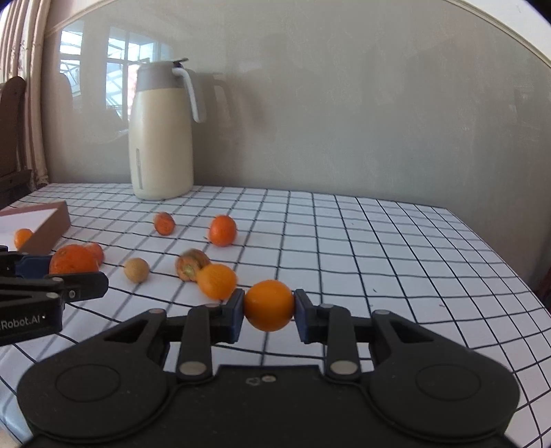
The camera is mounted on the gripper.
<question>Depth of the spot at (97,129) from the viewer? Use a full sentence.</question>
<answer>The z-distance from the camera to the spot at (97,129) is 55.8 centimeters.</answer>
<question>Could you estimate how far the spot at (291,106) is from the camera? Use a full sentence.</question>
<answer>The distance between the lens and the spot at (291,106) is 49.7 centimeters.</answer>
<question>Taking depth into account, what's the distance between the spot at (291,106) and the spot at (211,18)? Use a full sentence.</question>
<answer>Measured in 3D, the distance from the spot at (291,106) to the spot at (211,18) is 29.1 centimeters.</answer>
